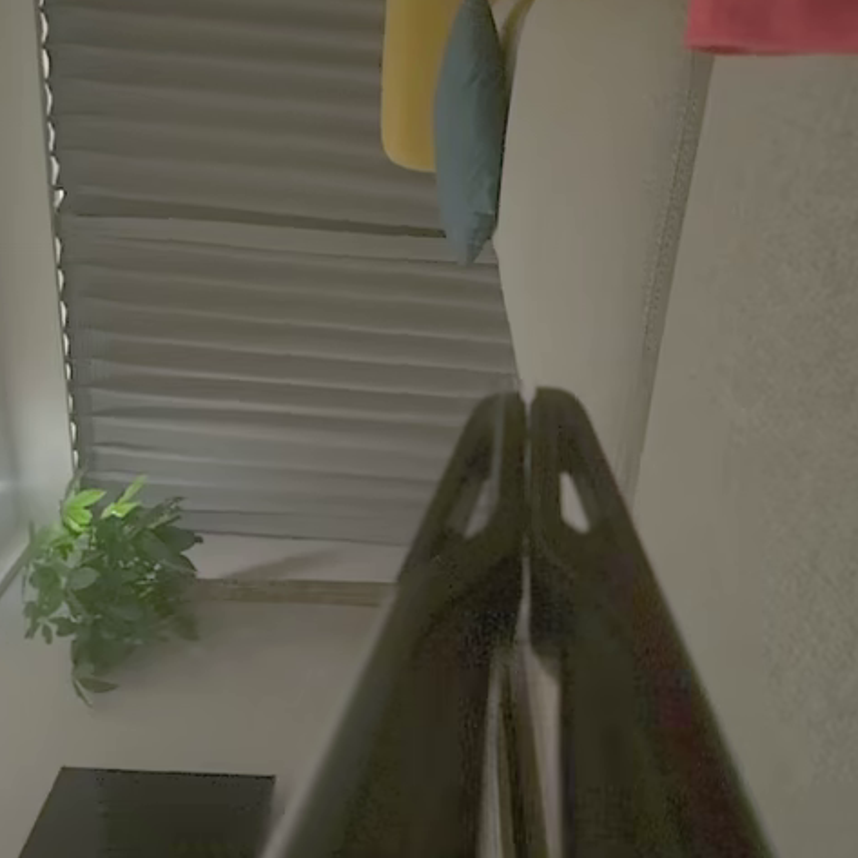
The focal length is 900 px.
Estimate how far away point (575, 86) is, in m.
0.93
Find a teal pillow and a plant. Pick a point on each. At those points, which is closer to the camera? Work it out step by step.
Teal pillow: at (472, 80), depth ≈ 175.5 cm
Plant: at (109, 570), depth ≈ 347.6 cm
Depths: 175.5 < 347.6
Closer: teal pillow
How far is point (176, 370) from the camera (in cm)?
413.5
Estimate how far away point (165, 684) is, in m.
3.46
